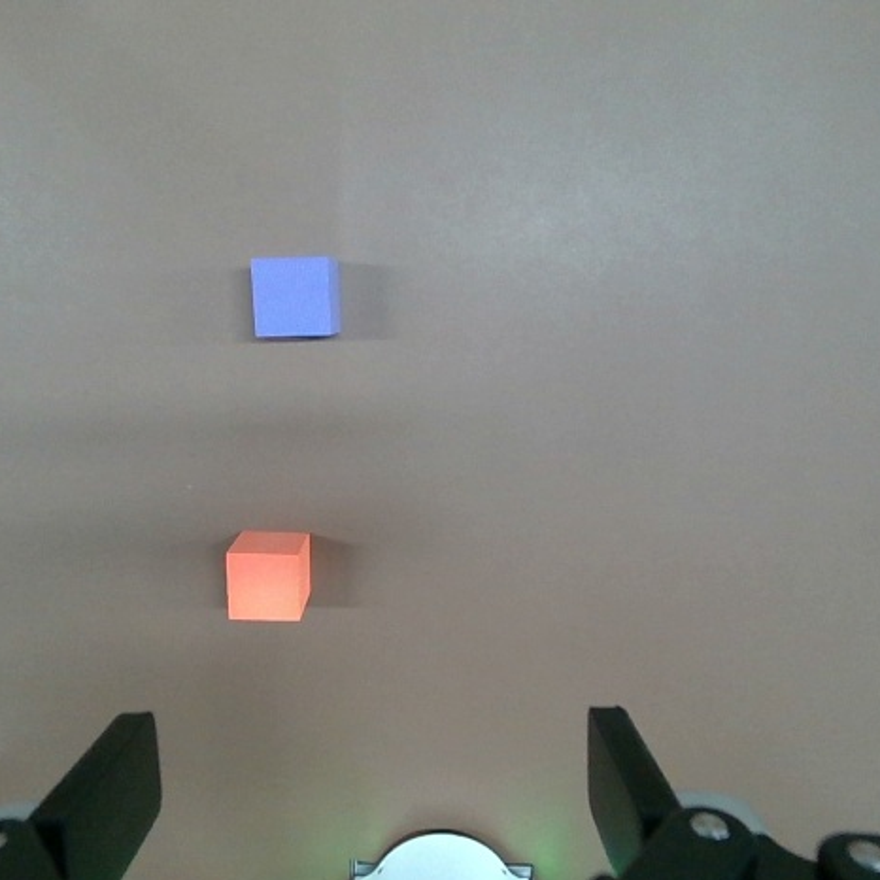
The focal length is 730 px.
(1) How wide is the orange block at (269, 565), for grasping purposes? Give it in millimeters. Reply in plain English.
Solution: Somewhere near 68mm.
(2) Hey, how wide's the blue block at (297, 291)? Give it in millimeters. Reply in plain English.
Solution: I'd estimate 65mm.
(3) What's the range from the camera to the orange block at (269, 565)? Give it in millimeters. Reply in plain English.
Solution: About 612mm from the camera.
